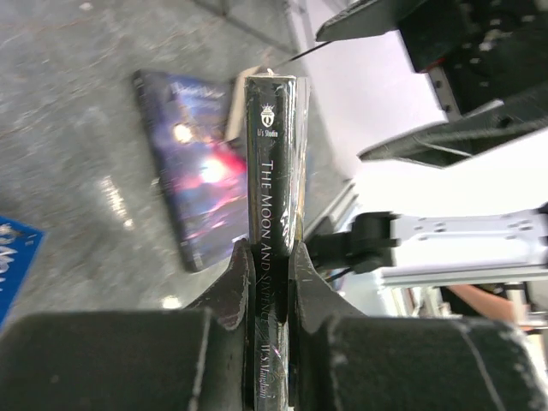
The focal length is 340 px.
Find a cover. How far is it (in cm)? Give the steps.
Location: (185, 109)
Opposite edges: (180, 75), (226, 257)
Apparent size = sqrt((226 - 180)^2 + (257 - 75)^2) = 188 px
True size ≈ 21.4 cm
Depth = focal length * true size / apparent size = 340 * 21.4 / 188 = 38.7 cm
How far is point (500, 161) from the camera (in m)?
0.68
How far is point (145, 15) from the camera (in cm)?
37.6
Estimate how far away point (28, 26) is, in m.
0.27
